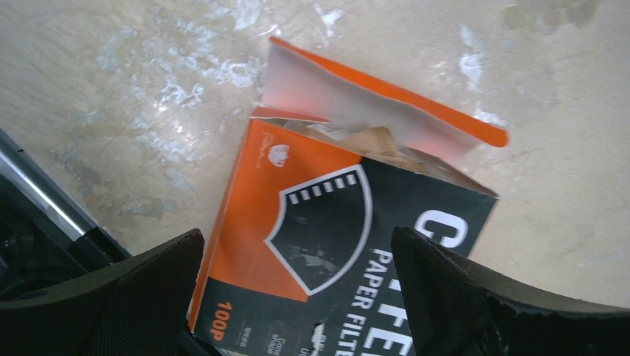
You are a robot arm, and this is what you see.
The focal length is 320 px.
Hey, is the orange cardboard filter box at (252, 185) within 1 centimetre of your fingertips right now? No.
